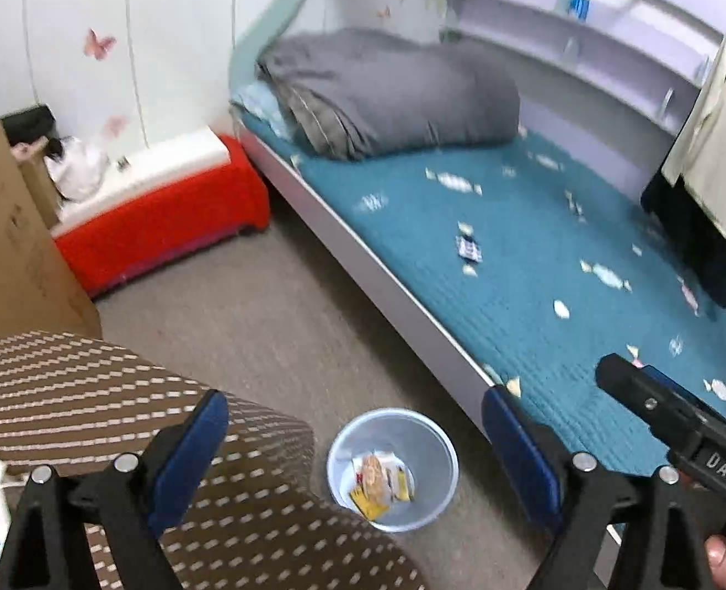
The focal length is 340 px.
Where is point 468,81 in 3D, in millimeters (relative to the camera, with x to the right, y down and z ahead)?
(361, -721, 947)

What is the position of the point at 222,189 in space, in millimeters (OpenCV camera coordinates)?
(-491, -370, 1074)

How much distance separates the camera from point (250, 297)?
3.731 ft

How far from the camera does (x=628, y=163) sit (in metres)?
1.025

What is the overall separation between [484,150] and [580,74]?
60.4cm

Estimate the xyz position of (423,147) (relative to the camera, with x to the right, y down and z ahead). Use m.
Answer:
(0.200, -0.482, 1.026)

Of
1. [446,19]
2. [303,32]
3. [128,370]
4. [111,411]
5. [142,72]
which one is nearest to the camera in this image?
[111,411]

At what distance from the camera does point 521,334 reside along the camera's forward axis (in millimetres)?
590

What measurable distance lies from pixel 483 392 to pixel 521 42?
5.078ft

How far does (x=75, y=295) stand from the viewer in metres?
0.814

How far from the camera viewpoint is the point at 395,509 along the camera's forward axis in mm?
704

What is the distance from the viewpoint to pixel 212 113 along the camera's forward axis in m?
1.160

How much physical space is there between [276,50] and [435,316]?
1.152 meters

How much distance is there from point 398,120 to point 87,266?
3.702 ft

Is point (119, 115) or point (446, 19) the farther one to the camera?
point (446, 19)

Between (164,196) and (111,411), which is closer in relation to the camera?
(111,411)

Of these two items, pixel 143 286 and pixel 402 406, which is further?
pixel 143 286

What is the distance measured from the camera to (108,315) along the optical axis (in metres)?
1.006

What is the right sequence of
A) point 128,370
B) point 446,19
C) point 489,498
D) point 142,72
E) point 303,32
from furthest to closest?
point 446,19, point 303,32, point 142,72, point 489,498, point 128,370

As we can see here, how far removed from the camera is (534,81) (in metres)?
1.208

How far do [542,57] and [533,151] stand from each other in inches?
18.27

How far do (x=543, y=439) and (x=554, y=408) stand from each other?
0.519 meters

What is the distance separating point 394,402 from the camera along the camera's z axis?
938mm
